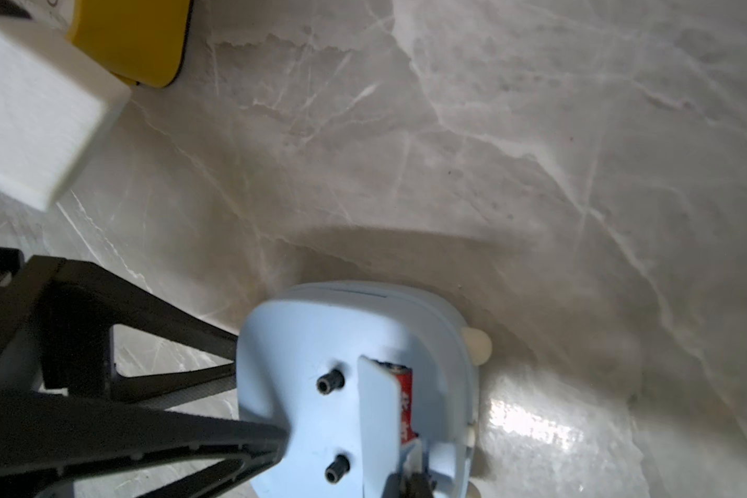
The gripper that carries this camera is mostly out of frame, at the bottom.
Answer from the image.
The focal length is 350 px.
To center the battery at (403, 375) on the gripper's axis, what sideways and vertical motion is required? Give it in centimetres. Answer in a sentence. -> Aiming the tool tip at the battery without moving forward requires 0.1 cm to the left and 1.9 cm up.
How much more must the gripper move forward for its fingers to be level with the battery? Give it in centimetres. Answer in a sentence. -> The approach-axis offset between the TCP and the battery is 2.3 cm.
